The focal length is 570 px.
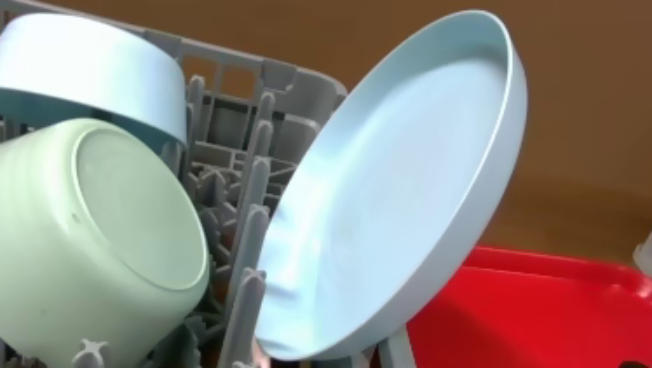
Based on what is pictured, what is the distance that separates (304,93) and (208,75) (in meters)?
0.079

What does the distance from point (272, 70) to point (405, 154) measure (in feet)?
0.628

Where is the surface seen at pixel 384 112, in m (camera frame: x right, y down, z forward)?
(0.036, -0.043, 0.344)

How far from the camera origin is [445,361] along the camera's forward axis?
1.178 feet

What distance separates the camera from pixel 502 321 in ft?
1.346

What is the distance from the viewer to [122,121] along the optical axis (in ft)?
0.991

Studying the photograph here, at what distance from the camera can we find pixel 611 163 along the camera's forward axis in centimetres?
69.7

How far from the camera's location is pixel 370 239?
0.974 ft

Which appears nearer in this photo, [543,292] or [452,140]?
[452,140]

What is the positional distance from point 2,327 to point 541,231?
1.590 ft

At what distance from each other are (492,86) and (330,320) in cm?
13.6

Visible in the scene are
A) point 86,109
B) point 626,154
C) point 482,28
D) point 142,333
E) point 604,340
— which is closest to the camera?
point 142,333

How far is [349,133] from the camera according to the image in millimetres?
356

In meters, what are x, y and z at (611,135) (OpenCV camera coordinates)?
(0.346, -0.059, 0.677)

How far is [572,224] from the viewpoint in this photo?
591 mm

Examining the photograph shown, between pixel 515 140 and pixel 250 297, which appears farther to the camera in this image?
pixel 250 297

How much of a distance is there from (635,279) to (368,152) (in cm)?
31.6

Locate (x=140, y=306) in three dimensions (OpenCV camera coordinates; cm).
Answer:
(-7.2, 4.7, 22.1)

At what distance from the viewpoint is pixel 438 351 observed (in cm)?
36.5

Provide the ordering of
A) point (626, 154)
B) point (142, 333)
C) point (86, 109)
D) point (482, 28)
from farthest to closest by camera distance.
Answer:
point (626, 154), point (86, 109), point (482, 28), point (142, 333)

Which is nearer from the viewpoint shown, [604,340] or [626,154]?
[604,340]

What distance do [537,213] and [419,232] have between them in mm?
375

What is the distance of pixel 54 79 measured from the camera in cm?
28.6
